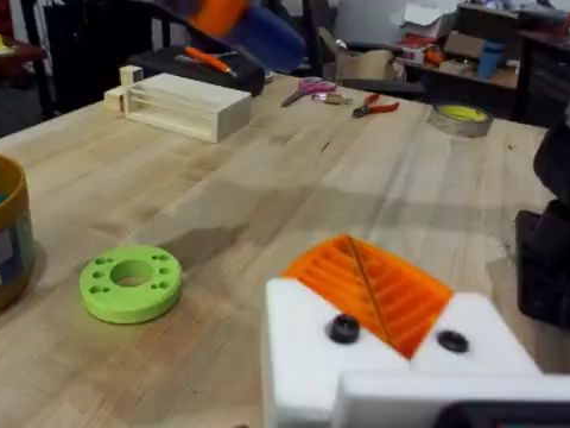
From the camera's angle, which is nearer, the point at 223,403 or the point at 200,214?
the point at 223,403

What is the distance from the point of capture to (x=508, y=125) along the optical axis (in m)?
0.875

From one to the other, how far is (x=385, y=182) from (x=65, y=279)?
0.429 m

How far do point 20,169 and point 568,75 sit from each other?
1.542 meters

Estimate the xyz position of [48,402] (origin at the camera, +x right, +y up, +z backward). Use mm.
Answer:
(-164, -130, -285)

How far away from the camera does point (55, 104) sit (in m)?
2.210

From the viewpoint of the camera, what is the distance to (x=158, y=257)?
0.397 meters

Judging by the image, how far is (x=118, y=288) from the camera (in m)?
0.356

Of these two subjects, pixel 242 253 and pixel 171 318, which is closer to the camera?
pixel 171 318

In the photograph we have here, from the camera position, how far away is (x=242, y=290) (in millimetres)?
403

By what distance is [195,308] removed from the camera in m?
0.376

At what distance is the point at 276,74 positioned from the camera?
1030 millimetres

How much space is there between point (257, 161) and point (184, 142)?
0.405 feet

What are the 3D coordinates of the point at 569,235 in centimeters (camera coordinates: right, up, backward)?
(26.8, -2.1, -43.5)

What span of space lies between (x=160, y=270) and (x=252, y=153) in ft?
1.021

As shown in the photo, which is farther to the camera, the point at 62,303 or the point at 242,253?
the point at 242,253

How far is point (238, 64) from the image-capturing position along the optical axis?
2.708ft

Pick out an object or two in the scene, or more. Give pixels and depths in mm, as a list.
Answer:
- pale wooden block (181, 106): 683 mm
